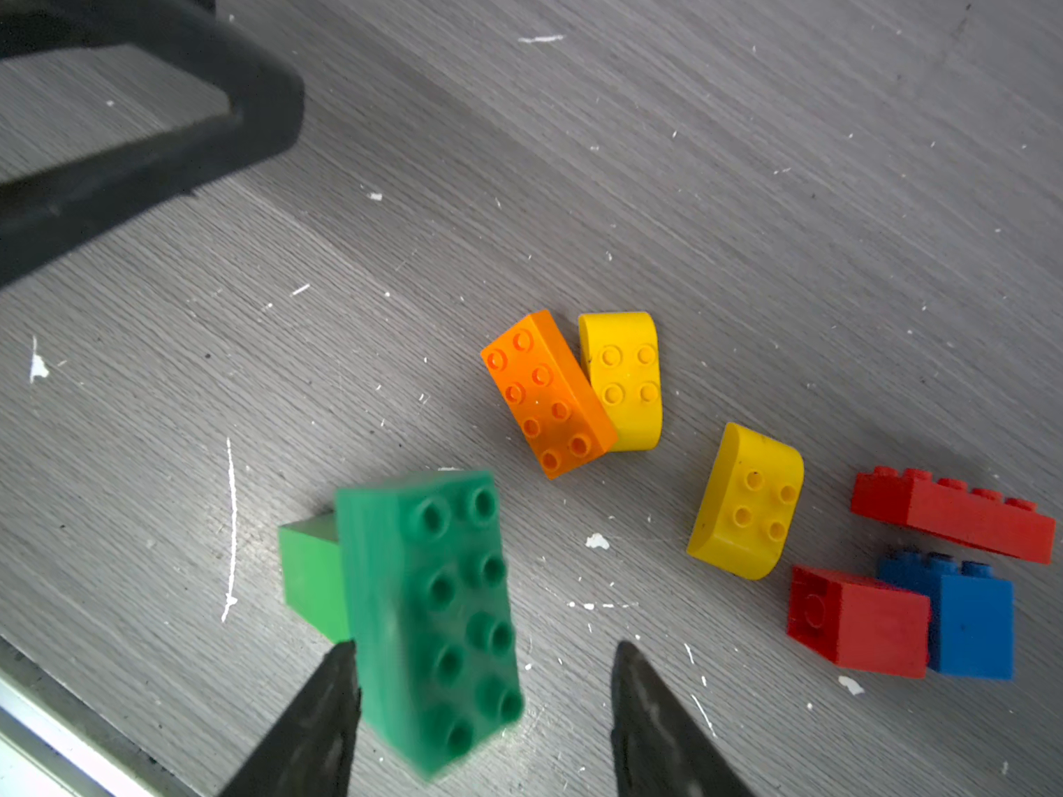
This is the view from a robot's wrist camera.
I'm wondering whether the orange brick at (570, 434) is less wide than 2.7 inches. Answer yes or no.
Yes.
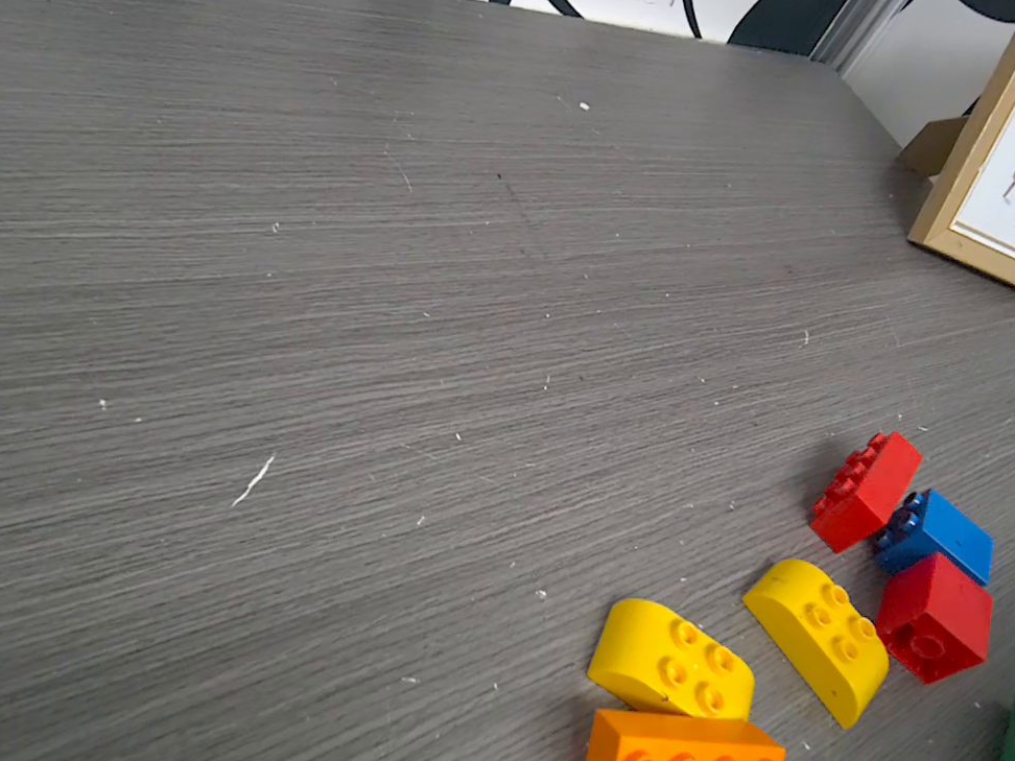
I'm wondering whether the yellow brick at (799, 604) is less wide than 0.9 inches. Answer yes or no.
No.
